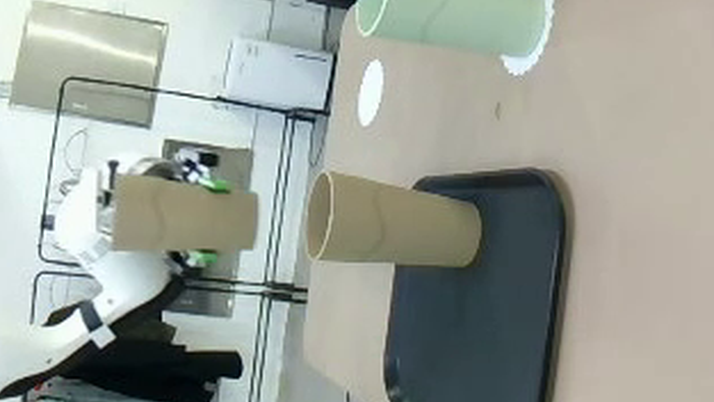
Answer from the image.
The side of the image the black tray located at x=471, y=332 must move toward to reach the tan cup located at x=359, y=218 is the left.
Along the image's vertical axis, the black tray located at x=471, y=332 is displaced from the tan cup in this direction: down.
